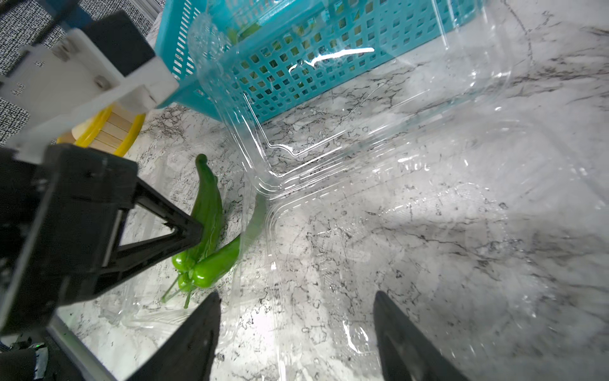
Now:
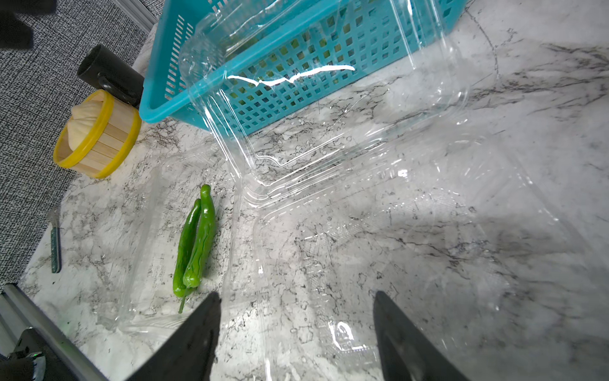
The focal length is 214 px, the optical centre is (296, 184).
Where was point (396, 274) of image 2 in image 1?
[418, 273]
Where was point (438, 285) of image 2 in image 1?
[464, 286]
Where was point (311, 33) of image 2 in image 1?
[329, 12]
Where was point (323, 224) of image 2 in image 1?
[337, 219]
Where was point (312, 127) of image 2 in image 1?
[325, 117]
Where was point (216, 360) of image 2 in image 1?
[222, 358]
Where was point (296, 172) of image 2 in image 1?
[308, 164]
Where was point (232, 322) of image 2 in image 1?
[240, 319]
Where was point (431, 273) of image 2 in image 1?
[457, 273]
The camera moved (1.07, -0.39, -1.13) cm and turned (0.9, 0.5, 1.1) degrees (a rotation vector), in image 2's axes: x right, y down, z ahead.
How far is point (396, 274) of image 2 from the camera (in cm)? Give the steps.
In image 1: (418, 273)
Lens distortion: small
Corrected for the turn = (418, 273) rotated by (-0.9, -0.5, -1.1) degrees = (418, 274)
Shift in x = 418 - 396 = 22 px
Pixels from centre = 418 - 296 = 122 px
Depth = (focal length × move right - pixels from centre × move ahead) / shift = (214 × 1.07 - 122 × (-1.13)) / 22 = (228.98 - (-137.86)) / 22 = 366.84 / 22 = 16.7 cm
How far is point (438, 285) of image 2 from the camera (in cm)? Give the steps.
In image 1: (464, 286)
Lens distortion: small, but non-square pixels can throw off triangulation
Estimated depth ≈ 15.5 cm
